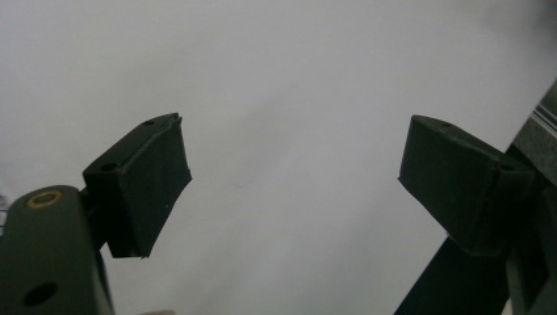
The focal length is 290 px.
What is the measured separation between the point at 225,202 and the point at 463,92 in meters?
0.242

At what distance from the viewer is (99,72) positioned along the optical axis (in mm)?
216

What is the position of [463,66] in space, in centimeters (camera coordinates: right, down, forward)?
(18.2, -9.1, 28.0)

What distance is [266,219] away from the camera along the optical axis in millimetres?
200

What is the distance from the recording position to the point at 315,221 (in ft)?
0.678

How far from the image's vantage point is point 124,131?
204mm

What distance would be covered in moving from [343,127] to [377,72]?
6.9cm

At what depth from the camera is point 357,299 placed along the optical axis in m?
0.193

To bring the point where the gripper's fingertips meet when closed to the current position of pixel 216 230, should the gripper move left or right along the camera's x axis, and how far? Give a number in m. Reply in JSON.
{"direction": "left", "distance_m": 0.047}

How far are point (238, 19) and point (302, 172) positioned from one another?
15.1 centimetres

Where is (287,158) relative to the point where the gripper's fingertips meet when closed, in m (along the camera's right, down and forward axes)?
(0.002, 0.005, 0.111)

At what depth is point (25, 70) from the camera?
206 mm

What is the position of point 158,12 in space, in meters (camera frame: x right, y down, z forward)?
(-0.103, -0.125, 0.243)

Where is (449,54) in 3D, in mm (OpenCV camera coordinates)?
(170, -103, 282)

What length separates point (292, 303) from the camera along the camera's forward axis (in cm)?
18.5

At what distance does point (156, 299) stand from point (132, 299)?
0.047 ft

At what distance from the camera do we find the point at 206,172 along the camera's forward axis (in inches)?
8.05

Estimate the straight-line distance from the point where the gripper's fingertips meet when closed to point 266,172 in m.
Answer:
0.107

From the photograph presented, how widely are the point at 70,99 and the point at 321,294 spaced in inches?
8.85

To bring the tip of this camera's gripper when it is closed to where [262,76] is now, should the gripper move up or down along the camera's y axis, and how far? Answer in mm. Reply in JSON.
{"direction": "up", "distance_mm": 63}

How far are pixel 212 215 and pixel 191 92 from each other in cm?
9.8

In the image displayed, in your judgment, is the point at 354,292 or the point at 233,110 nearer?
the point at 354,292

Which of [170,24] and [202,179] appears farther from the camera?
[170,24]

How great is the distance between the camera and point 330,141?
0.755ft

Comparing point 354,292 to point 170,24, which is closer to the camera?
point 354,292
